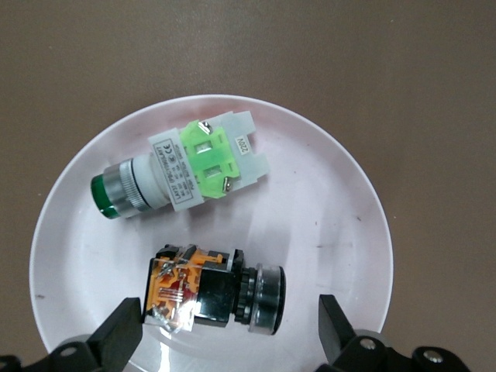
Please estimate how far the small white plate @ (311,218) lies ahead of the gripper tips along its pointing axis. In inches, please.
0.4 in.
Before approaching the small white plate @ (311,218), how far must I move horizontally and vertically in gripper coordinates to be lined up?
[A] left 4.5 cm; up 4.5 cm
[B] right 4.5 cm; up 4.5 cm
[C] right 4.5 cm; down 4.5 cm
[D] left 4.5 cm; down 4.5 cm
[B]
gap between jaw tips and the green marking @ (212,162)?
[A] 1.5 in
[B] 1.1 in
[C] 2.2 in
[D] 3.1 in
[D]
